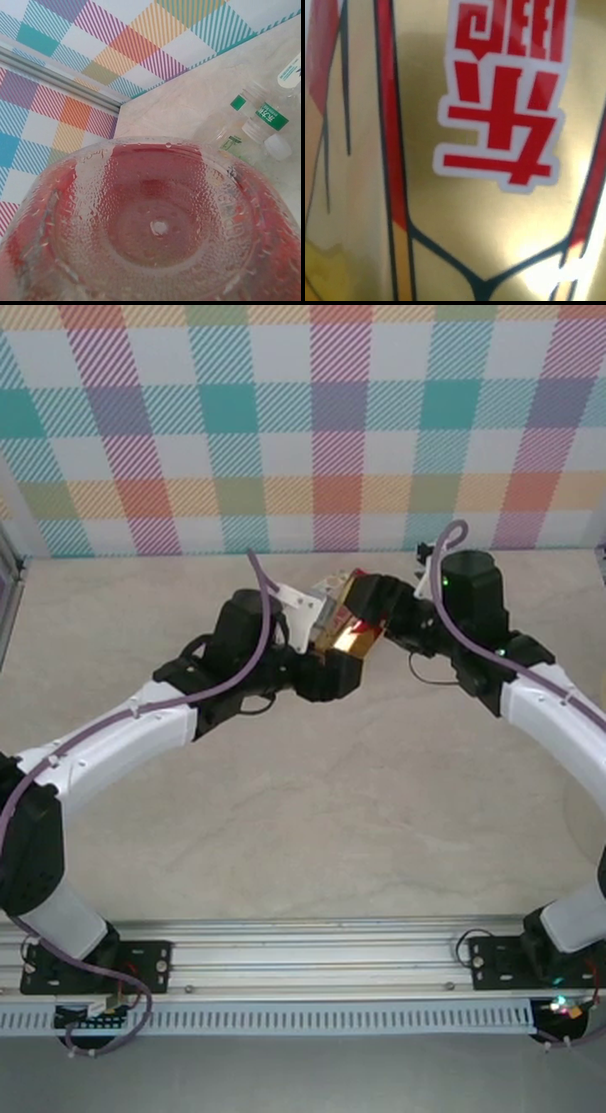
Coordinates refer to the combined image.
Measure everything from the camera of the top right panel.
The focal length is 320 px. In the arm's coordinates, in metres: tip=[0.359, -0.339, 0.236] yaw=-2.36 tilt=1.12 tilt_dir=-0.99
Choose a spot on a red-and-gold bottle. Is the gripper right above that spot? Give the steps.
Red-and-gold bottle: pixel (504, 81)
Where the gripper would land: (452, 235)
Error right in the image ≈ -0.013 m, after correcting for the viewing angle (in raw pixels, the point is right of the landing spot)
Error up in the image ≈ 0.009 m
Image right, in the arm's axes = (cos(yaw), sin(yaw)) = (cos(-2.36), sin(-2.36)) = (-0.710, -0.704)
Image up, in the arm's axes = (-sin(yaw), cos(yaw)) = (0.704, -0.710)
Move = error right × image right + error up × image up = -0.013 × (-0.710, -0.704) + 0.009 × (0.704, -0.710) = (0.016, 0.003) m
New position = tip + move = (0.359, -0.339) + (0.016, 0.003) = (0.375, -0.336) m
Length of the move = √(0.016² + 0.003²) = 0.016 m
Lined up (within 0.02 m)? 0.016 < 0.02, so yes
